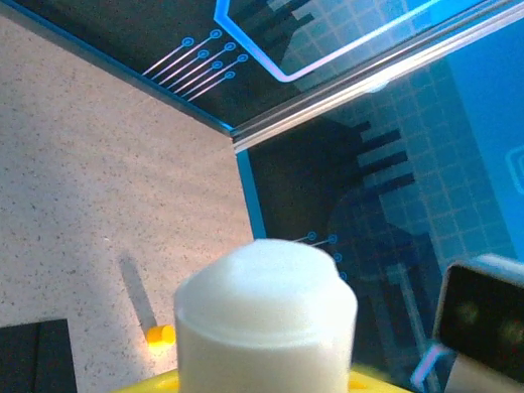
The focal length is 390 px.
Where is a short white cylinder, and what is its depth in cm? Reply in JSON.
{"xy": [266, 316], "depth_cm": 5.1}
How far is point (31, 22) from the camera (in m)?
0.450
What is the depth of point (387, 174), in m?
0.710
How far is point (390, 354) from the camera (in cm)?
68.2
